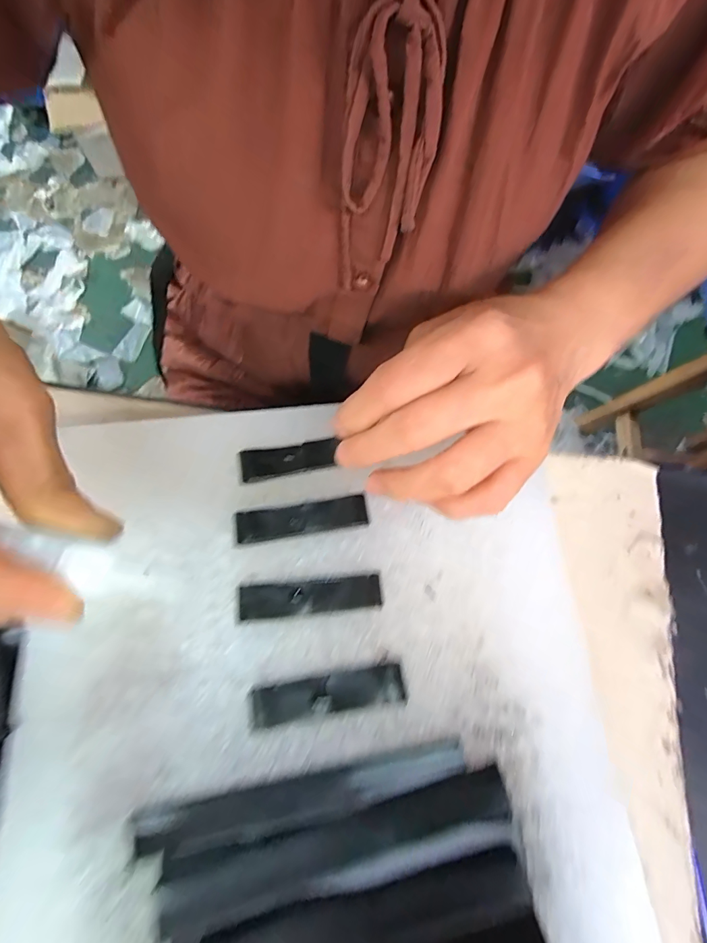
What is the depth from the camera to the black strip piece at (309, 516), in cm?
19.9
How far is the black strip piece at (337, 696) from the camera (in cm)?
17.5
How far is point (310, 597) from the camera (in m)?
0.18
